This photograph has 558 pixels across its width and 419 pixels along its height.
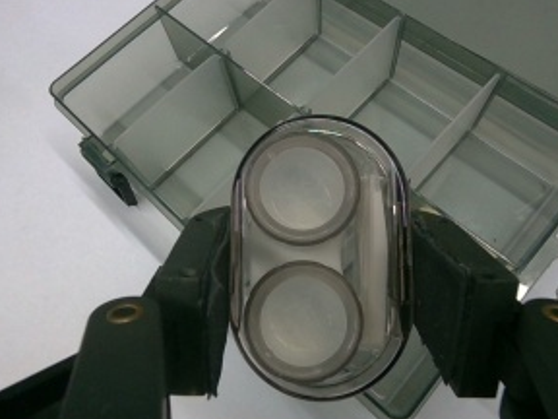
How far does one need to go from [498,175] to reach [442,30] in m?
0.085

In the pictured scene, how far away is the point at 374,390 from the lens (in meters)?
0.128

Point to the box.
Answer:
[452,148]

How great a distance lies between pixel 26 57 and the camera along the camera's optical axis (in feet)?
0.833

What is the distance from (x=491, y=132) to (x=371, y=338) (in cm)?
15.8

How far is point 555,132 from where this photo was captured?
17.8cm

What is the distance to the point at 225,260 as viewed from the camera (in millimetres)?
84

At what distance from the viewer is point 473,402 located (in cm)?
16.0

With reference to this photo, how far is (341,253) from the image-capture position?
0.267 ft

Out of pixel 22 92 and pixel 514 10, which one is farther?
pixel 22 92

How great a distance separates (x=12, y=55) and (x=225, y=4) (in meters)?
0.136

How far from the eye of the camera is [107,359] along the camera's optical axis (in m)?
0.056

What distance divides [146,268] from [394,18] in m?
0.155

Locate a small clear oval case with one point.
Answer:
[316, 253]

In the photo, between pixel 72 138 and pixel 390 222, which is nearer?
pixel 390 222

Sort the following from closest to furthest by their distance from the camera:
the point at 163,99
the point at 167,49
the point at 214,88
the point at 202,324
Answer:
the point at 202,324 → the point at 163,99 → the point at 214,88 → the point at 167,49

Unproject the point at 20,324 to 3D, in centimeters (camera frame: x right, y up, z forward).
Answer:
(-11.8, -5.3, 19.1)

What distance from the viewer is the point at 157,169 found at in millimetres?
203

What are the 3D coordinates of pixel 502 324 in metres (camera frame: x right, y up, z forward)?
(0.036, -0.019, 0.067)
